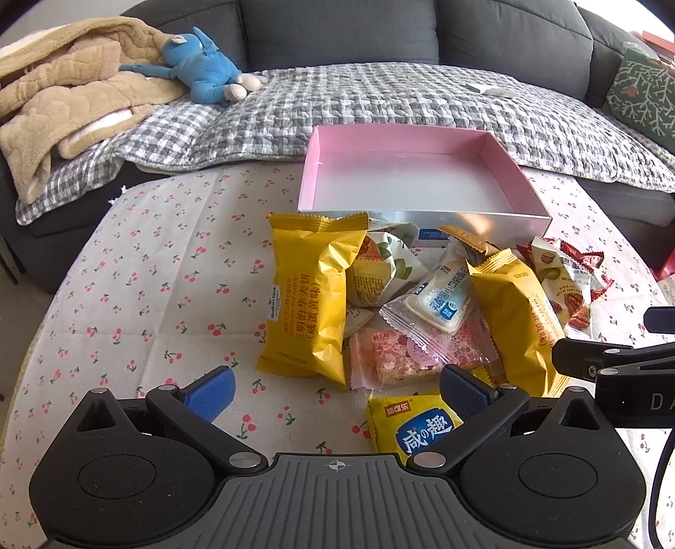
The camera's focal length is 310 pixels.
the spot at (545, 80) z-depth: 0.666 meters.
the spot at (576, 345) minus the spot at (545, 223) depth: -0.144 meters.
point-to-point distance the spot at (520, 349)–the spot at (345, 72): 0.737 meters.
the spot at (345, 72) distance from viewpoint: 0.633 meters.
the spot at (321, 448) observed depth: 0.188 meters.
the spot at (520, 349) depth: 0.177 meters.
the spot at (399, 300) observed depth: 0.194 meters.
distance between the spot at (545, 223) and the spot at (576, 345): 0.195 meters.
